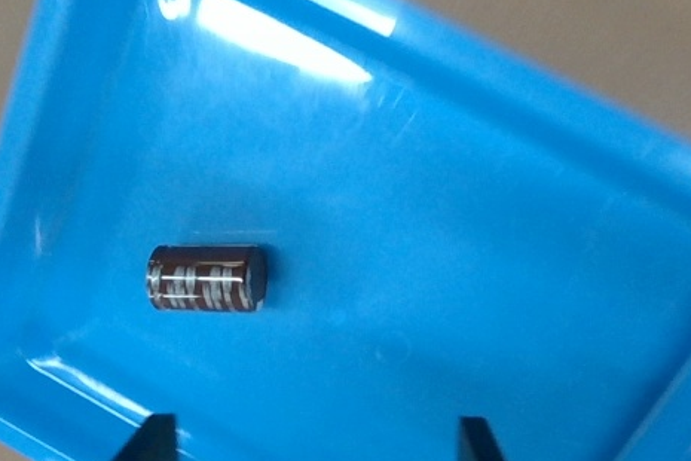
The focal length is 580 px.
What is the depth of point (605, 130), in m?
0.201
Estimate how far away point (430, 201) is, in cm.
24.8
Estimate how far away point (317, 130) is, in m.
0.249
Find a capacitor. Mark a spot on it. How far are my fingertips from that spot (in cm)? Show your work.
Where the fingertips would meet: at (316, 456), depth ~ 16.4 cm
Capacitor: at (207, 281), depth ~ 23.8 cm
Ahead = object depth - fingertip depth = 23.8 - 16.4 = 7.4 cm
Right of the fingertips ~ -5.0 cm
Down from the fingertips ~ -4.4 cm
Distance = sqrt(ahead**2 + right**2 + down**2) = sqrt(7.4**2 + (-5.0)**2 + (-4.4)**2) = 10.0 cm
